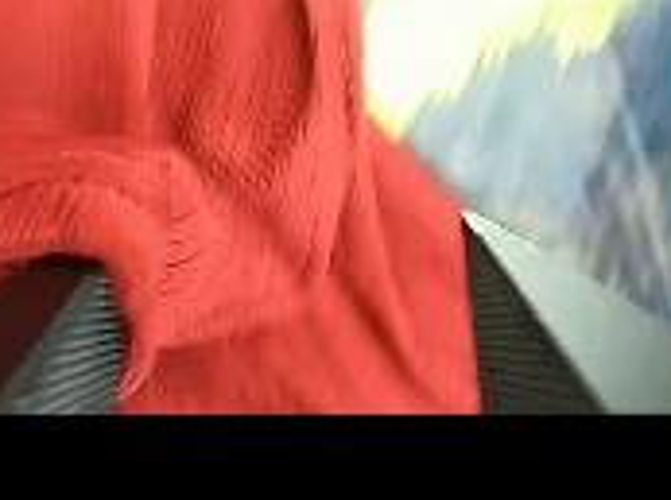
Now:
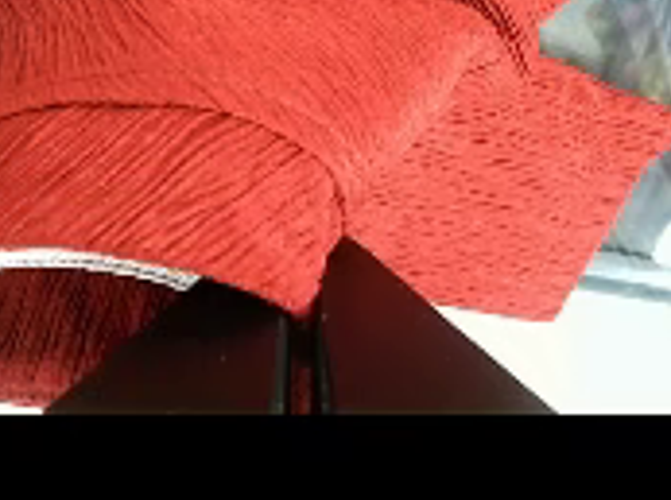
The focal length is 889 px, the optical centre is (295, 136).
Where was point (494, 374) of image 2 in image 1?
on the gripper
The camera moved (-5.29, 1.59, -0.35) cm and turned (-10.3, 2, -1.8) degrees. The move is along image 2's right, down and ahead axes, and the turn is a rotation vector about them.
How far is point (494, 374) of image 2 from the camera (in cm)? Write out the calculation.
Match in image 1: it moves with the camera, so can't triangulate
Depth ≈ 15.1 cm
